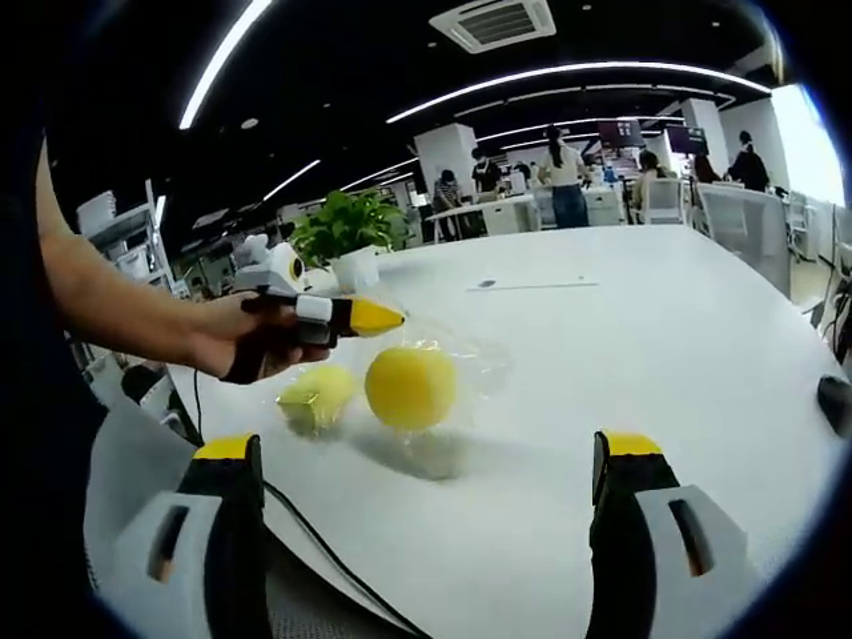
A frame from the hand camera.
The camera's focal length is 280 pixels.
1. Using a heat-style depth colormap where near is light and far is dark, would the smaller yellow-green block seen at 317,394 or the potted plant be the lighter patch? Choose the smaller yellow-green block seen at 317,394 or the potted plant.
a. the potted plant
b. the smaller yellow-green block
b
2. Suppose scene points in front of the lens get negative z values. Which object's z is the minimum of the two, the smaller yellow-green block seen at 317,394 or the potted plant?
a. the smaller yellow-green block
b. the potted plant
b
